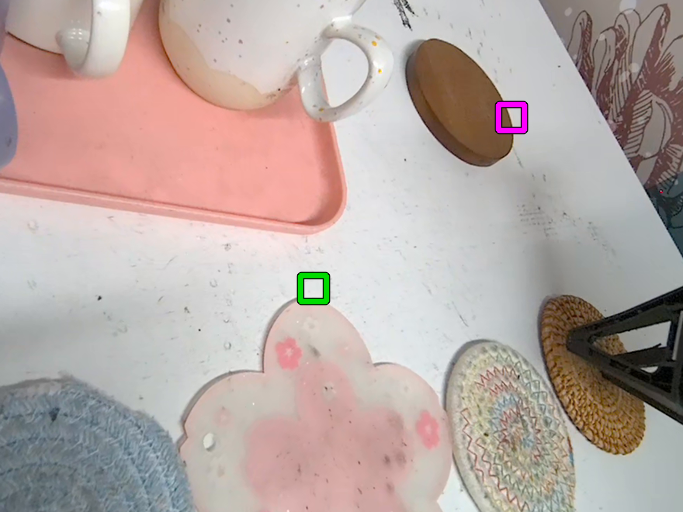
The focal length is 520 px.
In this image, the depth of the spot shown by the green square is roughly 28.6 centimetres.
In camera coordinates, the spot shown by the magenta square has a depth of 51.1 centimetres.
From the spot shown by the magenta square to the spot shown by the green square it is 31.0 centimetres.
